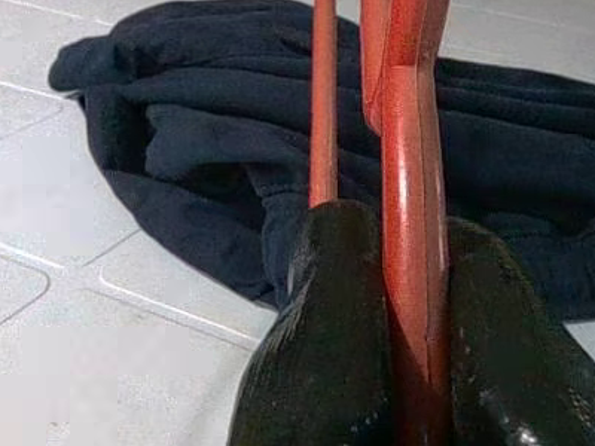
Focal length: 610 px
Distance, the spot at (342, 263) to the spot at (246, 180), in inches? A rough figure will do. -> 7 in.
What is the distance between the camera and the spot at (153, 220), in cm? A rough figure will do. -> 26 cm.
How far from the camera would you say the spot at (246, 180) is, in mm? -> 243 mm.
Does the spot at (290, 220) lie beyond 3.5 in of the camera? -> Yes.
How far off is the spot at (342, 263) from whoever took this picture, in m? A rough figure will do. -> 0.07 m.
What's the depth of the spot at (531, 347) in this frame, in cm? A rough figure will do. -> 6 cm.
